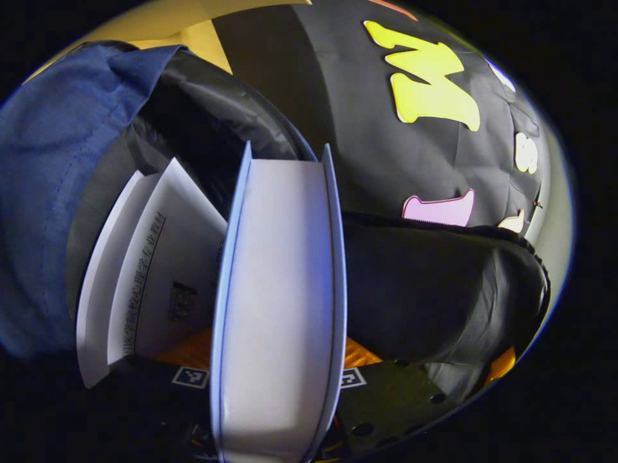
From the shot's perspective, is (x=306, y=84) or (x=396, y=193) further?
(x=396, y=193)

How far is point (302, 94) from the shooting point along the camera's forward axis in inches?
12.66

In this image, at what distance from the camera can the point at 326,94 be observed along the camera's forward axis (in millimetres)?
322

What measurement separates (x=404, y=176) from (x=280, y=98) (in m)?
0.345

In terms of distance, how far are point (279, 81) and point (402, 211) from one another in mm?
460

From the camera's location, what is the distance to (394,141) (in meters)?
0.398

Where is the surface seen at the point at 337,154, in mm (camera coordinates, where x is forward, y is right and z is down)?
(424, 67, -193)

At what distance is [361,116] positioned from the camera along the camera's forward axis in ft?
1.173

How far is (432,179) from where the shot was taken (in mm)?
456

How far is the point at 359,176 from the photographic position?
463 millimetres

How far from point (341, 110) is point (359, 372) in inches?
17.59

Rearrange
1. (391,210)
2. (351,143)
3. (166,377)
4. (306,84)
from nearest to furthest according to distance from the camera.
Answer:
(166,377)
(306,84)
(351,143)
(391,210)

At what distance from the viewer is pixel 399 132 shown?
15.05 inches

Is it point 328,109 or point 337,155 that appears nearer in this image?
point 328,109

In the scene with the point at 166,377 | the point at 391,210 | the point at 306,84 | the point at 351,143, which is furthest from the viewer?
the point at 391,210

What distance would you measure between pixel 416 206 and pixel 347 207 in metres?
0.194

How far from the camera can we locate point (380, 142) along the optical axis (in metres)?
0.400

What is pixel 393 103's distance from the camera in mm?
334

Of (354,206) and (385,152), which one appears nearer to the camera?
(385,152)

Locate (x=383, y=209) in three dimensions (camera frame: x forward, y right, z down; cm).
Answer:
(52.8, 20.4, -6.7)

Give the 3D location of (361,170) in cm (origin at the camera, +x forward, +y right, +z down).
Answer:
(45.0, 12.6, -16.0)

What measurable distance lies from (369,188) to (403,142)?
15.7 centimetres

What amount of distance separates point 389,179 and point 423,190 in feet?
0.364
